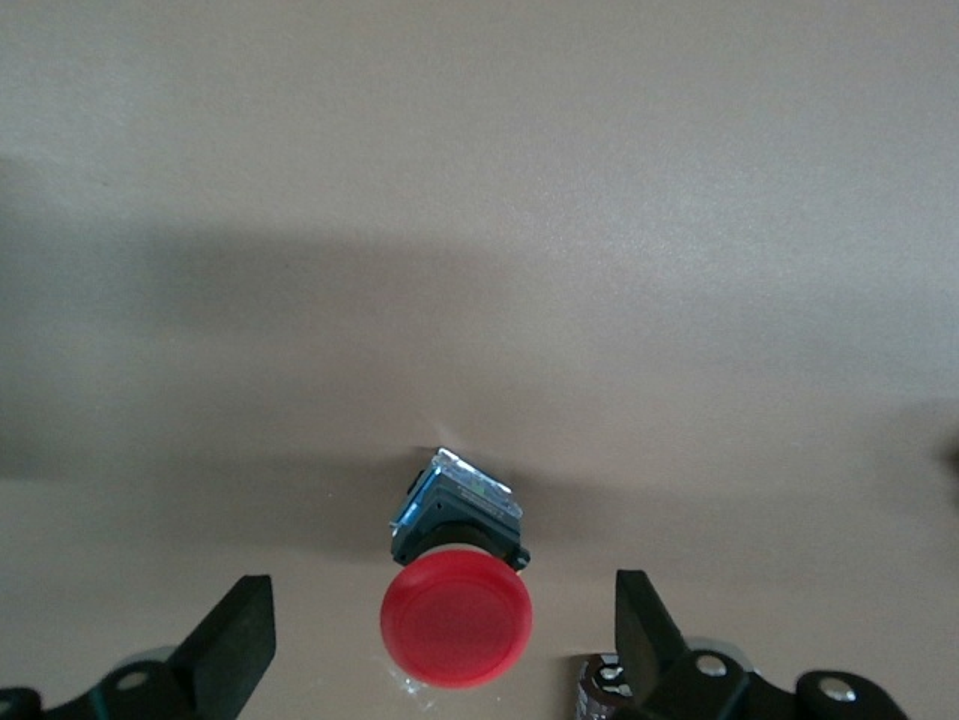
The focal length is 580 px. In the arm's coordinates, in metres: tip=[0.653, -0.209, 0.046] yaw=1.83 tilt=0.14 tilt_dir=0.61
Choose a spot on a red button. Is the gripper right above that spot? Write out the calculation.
Red button: at (457, 608)
Spot straight below the gripper: (447, 586)
Error right in the picture ~ 0.003 m
Error up in the picture ~ 0.007 m (measured in the arm's xy plane; from this camera angle, the point appears below the landing spot)
Picture right, in the arm's axes = (cos(yaw), sin(yaw)) = (cos(1.83), sin(1.83)) = (-0.256, 0.967)
Picture up, in the arm's axes = (-sin(yaw), cos(yaw)) = (-0.967, -0.256)
Move = error right * picture right + error up * picture up = 0.003 * (-0.256, 0.967) + 0.007 * (-0.967, -0.256) = (-0.008, 0.001) m
Goal = tip + move = (0.653, -0.209) + (-0.008, 0.001) = (0.645, -0.208) m
Length of the move = sqrt((-0.008)**2 + 0.001**2) = 0.008 m
Lined up (within 0.02 m)? 0.008 < 0.02, so yes
